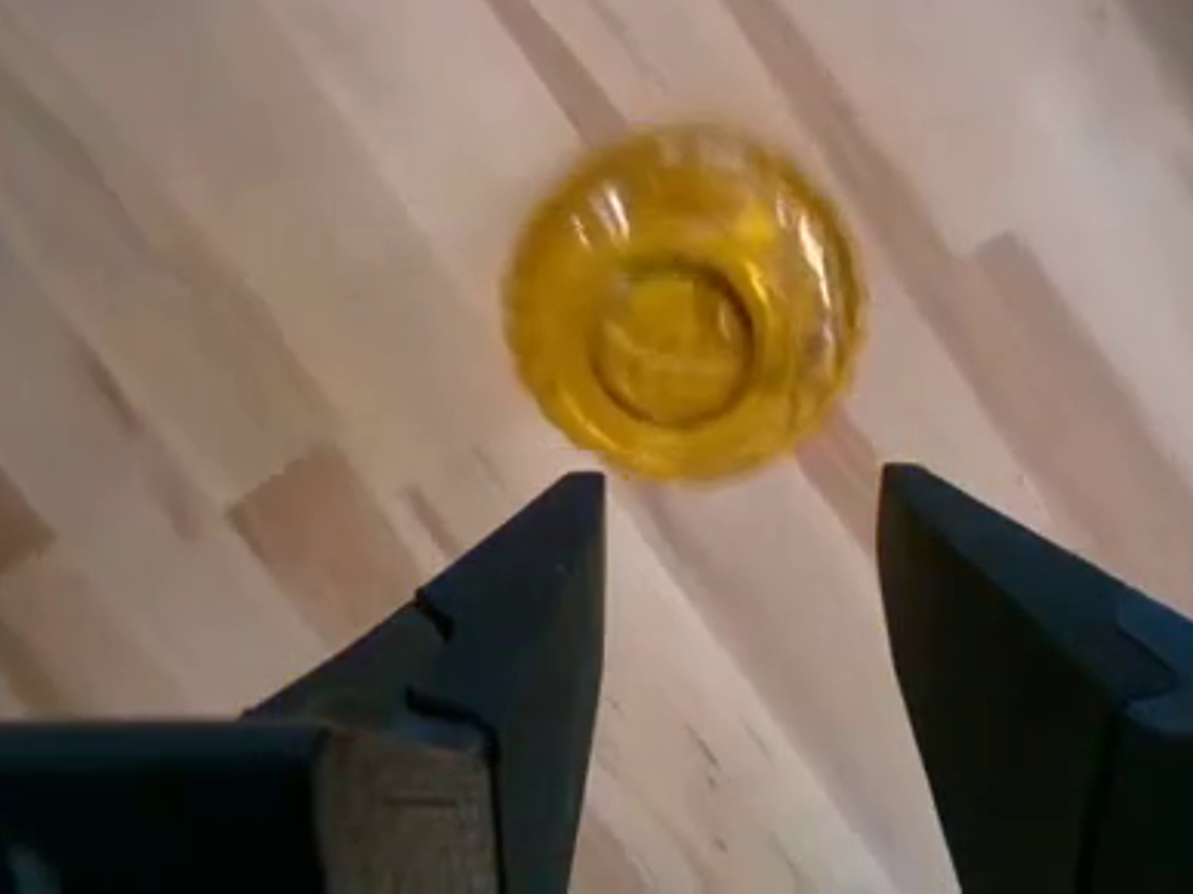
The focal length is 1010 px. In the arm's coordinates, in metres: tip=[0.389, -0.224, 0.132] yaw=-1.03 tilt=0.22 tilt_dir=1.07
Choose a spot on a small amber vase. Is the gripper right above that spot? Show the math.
Small amber vase: at (682, 337)
Where the gripper would land: (752, 418)
Gap right in the picture: about -0.010 m
Gap up in the picture: about 0.012 m
Picture right, in the arm's axes = (cos(yaw), sin(yaw)) = (cos(-1.03), sin(-1.03)) = (0.515, -0.857)
Picture up, in the arm's axes = (-sin(yaw), cos(yaw)) = (0.857, 0.515)
Move = gap right * picture right + gap up * picture up = -0.010 * (0.515, -0.857) + 0.012 * (0.857, 0.515) = (0.005, 0.015) m
Target = tip + move = (0.389, -0.224) + (0.005, 0.015) = (0.394, -0.209) m
Length of the move = sqrt(0.005^2 + 0.015^2) = 0.016 m
Lined up (within 0.02 m)? 0.016 < 0.02, so yes
